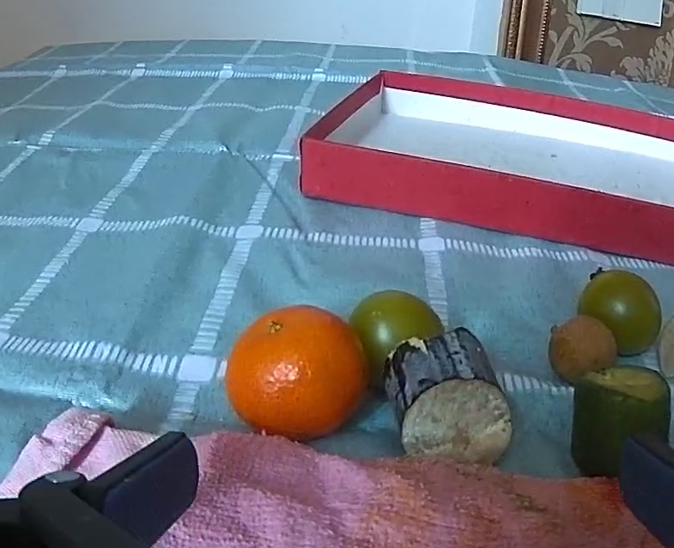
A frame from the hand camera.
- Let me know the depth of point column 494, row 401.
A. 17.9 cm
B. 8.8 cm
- A
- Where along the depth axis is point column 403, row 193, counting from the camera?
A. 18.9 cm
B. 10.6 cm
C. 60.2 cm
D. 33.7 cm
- D
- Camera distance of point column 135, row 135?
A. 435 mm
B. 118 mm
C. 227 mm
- A
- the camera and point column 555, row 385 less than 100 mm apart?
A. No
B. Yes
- A
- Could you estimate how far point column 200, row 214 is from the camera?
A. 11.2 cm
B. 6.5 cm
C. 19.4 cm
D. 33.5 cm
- D
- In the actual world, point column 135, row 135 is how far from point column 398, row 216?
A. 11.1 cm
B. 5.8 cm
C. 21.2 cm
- C
